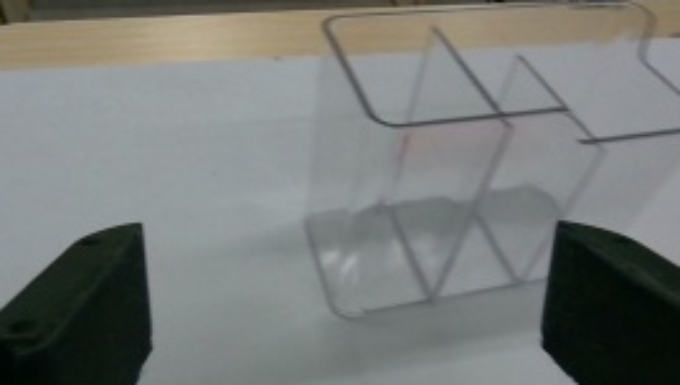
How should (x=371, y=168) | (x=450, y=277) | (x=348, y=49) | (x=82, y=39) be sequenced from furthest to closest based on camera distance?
(x=82, y=39), (x=450, y=277), (x=348, y=49), (x=371, y=168)

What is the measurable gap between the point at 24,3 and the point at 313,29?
61.09 inches

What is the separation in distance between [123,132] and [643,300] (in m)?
0.271

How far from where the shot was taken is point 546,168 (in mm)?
196

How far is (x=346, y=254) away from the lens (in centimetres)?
21.1

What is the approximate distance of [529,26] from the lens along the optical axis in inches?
8.95

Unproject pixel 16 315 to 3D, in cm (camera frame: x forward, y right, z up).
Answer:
(6.3, -3.9, -1.5)

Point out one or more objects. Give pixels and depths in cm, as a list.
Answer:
- organizer (478, 165): 18.4 cm

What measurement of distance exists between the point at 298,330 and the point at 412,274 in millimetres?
52

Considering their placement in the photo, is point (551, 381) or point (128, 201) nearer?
point (551, 381)

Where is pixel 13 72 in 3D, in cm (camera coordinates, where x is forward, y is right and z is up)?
(32.0, -19.5, 7.2)

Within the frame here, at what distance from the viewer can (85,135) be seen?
0.287m

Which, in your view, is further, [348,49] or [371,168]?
[348,49]

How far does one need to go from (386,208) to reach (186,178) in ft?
0.420

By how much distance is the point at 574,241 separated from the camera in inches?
3.60

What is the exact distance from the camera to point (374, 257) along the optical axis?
0.207 metres

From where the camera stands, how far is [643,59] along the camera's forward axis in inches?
8.31

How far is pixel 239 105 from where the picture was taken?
1.056ft
